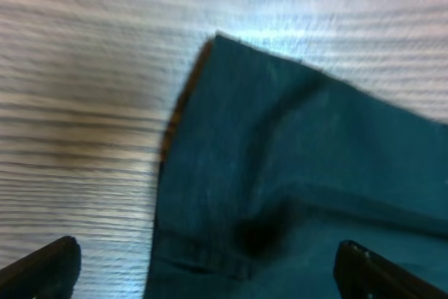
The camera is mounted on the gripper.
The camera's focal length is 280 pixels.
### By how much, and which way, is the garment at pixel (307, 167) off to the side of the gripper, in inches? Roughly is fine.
Right by 2 inches

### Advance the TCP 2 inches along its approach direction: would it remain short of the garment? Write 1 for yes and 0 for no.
1

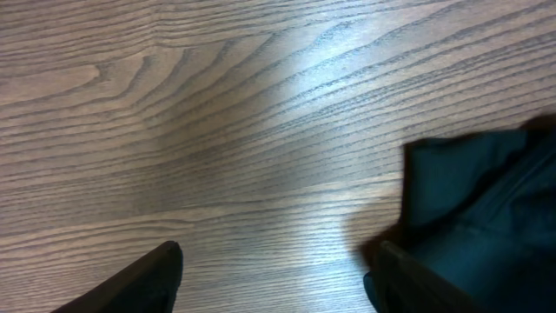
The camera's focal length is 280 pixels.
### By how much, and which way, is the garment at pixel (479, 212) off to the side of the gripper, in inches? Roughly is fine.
Right by 6 inches

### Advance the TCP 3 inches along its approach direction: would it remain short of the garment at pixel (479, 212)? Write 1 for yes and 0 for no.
1

